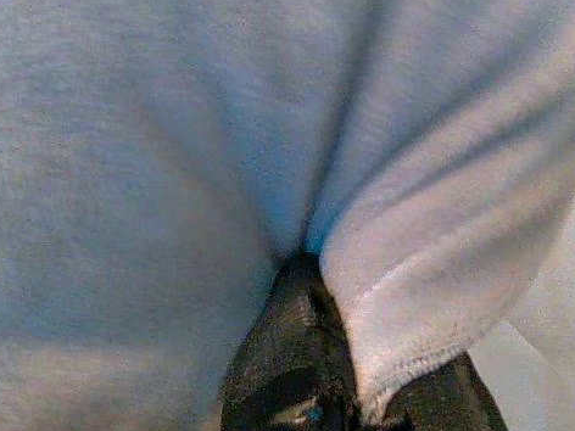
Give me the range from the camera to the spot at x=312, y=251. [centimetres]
8.2 cm
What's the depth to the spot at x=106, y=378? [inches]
2.8 in
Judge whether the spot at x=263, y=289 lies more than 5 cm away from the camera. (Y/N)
Y
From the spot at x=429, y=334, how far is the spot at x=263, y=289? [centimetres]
3.0 cm
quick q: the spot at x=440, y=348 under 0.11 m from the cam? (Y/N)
Y
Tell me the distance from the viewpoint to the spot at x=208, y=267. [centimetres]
7.9 cm
